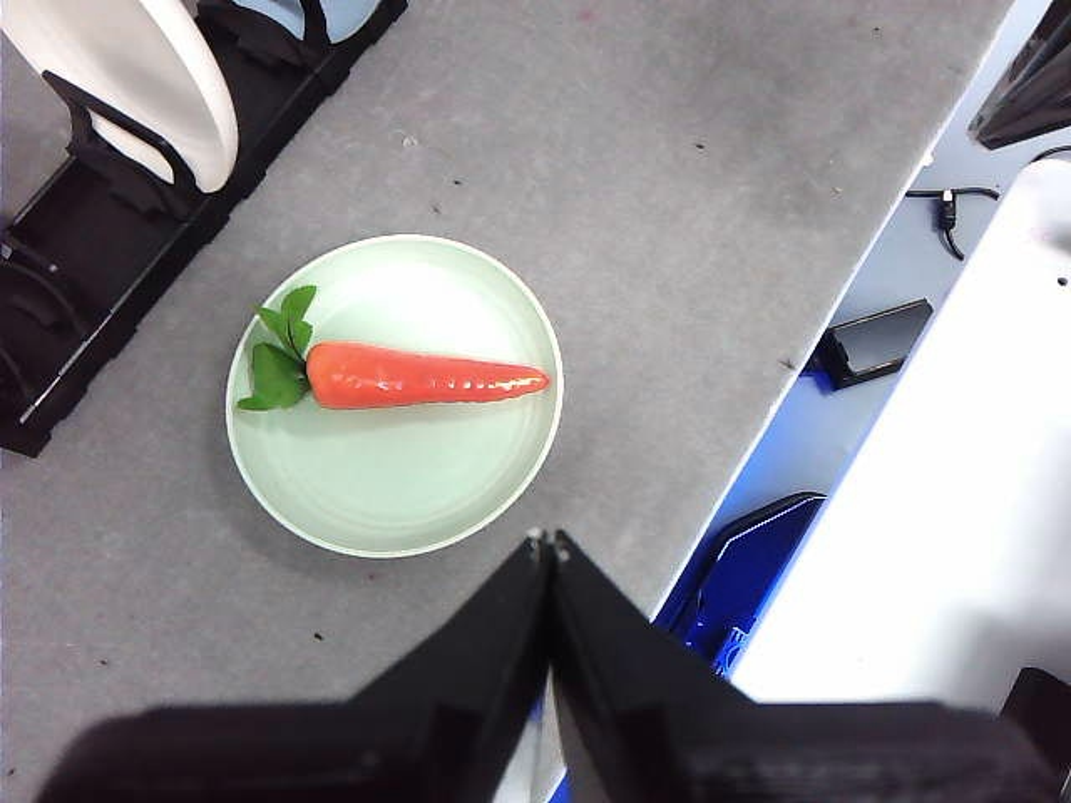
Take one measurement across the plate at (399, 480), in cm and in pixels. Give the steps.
Actual span ≈ 20.2 cm
Edge pixels: (394, 236), (394, 556)
Apparent span = 556 - 236 = 320 px
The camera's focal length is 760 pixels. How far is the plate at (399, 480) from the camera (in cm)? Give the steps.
Depth = focal length * actual span / apparent span = 760 * 20.2 / 320 = 48.0 cm
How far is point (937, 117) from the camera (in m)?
0.52
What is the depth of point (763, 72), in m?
0.53
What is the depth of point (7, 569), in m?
0.46
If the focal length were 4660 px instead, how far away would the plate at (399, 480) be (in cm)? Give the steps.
Depth = focal length * actual span / apparent span = 4660 * 20.2 / 320 = 294.2 cm
